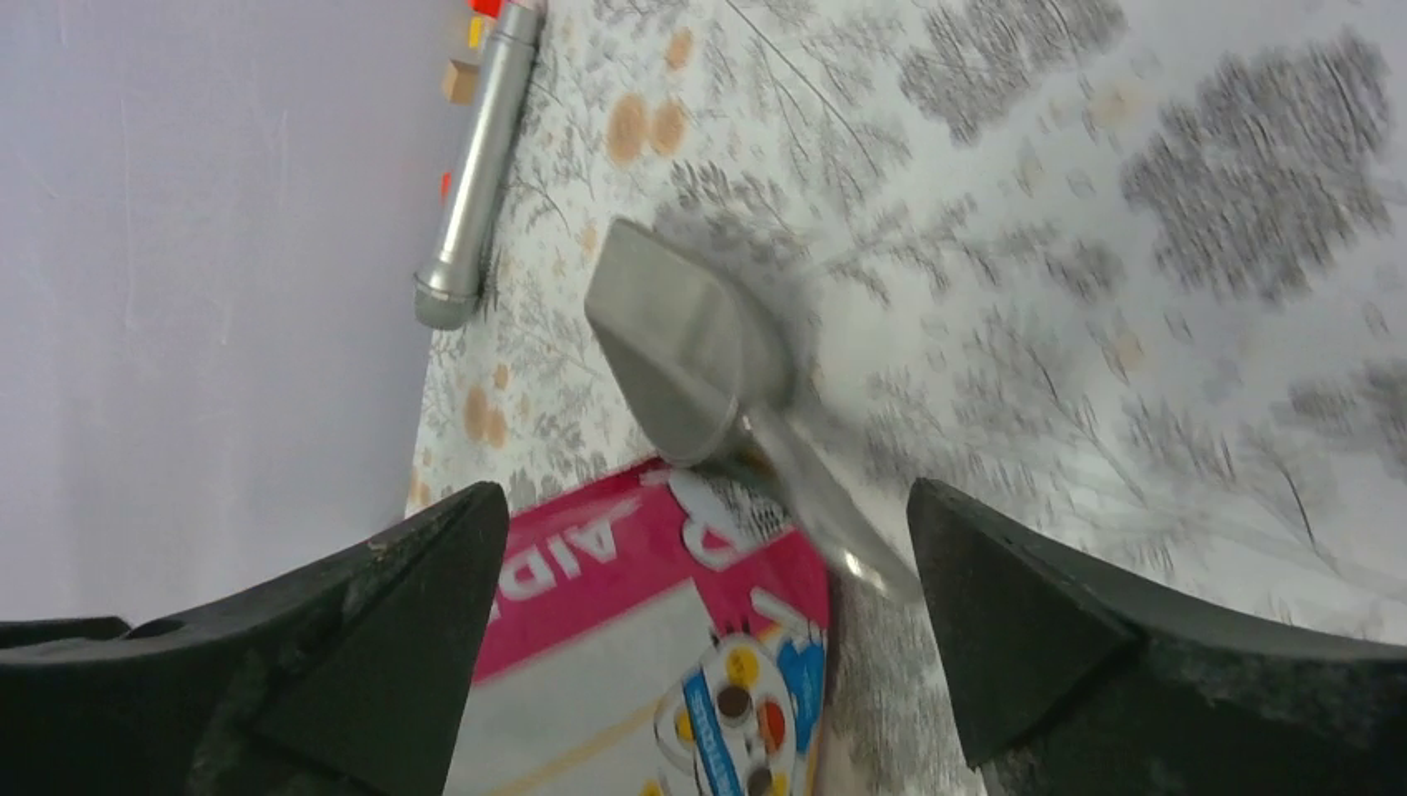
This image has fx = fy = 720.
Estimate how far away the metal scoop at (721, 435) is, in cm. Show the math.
True size ≈ 5.6 cm
Opposite edges: (672, 463), (789, 398)
Size in the image = √((789 − 672)² + (463 − 398)²) = 134 px
Depth = focal length × true size / size in the image = 720 × 5.6 / 134 = 30.1 cm
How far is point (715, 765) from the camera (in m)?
0.22
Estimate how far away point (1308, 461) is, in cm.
17.2
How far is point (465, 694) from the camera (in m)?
0.13
